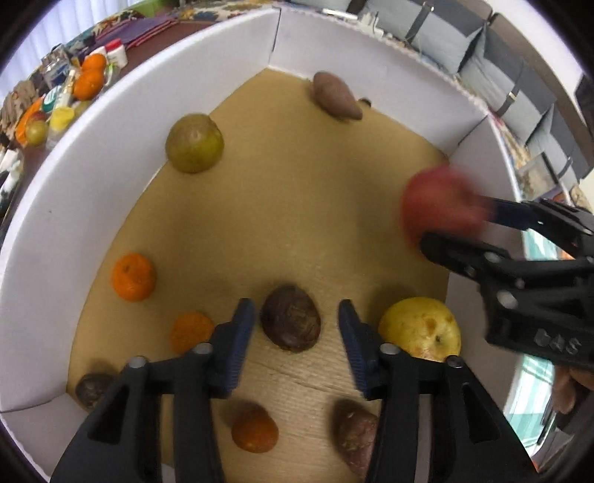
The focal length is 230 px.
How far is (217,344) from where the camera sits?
0.075m

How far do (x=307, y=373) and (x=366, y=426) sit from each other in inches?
2.37

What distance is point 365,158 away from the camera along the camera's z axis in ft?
0.711

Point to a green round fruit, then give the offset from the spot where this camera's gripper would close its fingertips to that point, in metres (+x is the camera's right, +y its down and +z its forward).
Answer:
(194, 143), offset (-0.073, -0.109, 0.014)

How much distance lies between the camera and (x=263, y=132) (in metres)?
0.202

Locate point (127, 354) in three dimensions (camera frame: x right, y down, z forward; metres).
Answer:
(-0.123, 0.080, 0.122)

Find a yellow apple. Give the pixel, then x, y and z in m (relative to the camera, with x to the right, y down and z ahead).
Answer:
(421, 329), at (0.081, 0.053, 0.121)

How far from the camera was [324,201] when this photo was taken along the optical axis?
19.0 centimetres

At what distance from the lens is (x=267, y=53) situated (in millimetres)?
218

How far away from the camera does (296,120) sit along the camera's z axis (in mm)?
215

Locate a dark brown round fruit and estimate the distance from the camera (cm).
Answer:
(290, 322), 12.0 cm

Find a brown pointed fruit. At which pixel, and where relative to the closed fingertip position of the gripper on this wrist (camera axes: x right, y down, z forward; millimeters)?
[334, 96], offset (44, -196, 77)

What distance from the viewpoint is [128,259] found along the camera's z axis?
12.5 cm

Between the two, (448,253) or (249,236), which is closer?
(448,253)

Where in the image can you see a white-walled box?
[74, 208]

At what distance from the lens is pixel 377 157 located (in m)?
0.221

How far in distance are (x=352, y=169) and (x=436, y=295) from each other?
0.146m

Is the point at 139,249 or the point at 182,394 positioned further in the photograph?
the point at 139,249

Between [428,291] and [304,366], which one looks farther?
[428,291]

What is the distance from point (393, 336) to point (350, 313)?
0.061 meters

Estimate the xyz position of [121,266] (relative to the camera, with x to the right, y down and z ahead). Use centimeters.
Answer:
(-11.4, 1.4, 12.0)

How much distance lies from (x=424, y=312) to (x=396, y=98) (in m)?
0.254
